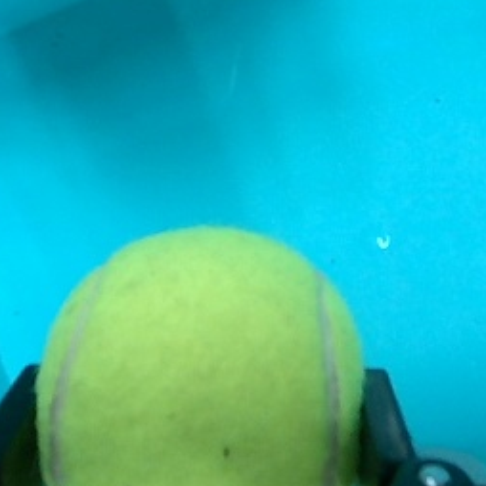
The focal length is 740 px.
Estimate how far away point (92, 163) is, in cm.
26.9
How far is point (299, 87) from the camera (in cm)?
25.0
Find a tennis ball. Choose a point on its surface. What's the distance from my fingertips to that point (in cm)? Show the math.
Where the fingertips would meet: at (210, 404), depth ≈ 16.4 cm
Tennis ball: at (201, 379), depth ≈ 12.8 cm
Ahead = object depth − fingertip depth = 12.8 − 16.4 = -3.6 cm
Right of the fingertips ≈ 0.1 cm
Down from the fingertips ≈ -1.7 cm
Straight-line distance = √(ahead² + right² + down²) = √((-3.6)² + 0.1² + (-1.7)²) = 4.0 cm
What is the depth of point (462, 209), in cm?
24.7
